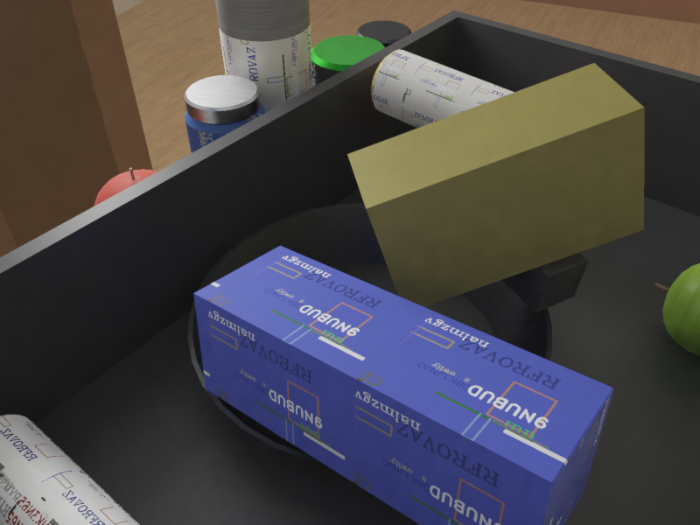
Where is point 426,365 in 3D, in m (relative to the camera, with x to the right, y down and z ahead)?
(0.036, 0.048, 0.307)

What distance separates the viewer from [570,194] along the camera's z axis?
0.379m

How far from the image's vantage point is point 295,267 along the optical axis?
38.0 centimetres

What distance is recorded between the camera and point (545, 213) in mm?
385

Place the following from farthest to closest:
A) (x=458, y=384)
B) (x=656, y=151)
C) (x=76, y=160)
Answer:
(x=76, y=160), (x=656, y=151), (x=458, y=384)

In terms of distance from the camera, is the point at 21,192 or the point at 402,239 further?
the point at 21,192

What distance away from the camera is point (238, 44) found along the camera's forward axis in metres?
0.528

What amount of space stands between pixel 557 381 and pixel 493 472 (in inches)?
2.28

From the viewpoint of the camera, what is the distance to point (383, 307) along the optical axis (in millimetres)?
347

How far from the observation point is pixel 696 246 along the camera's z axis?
1.831ft

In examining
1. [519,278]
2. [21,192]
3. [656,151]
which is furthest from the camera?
[21,192]

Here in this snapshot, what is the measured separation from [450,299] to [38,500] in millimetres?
306

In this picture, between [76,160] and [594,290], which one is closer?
[594,290]

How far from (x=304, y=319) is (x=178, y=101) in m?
2.620

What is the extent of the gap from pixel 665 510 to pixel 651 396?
8.3 centimetres

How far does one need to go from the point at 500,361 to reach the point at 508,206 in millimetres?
106

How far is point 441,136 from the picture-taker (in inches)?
15.22

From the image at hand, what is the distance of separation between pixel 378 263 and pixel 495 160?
0.648 feet

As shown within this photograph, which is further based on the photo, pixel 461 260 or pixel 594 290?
pixel 594 290

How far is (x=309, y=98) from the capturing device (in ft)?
1.683

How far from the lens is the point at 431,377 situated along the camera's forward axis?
0.299 meters

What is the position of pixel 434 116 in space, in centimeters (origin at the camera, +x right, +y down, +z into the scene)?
(6.6, -11.3, 51.0)

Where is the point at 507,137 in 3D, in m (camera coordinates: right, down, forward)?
(0.088, -0.070, 0.367)
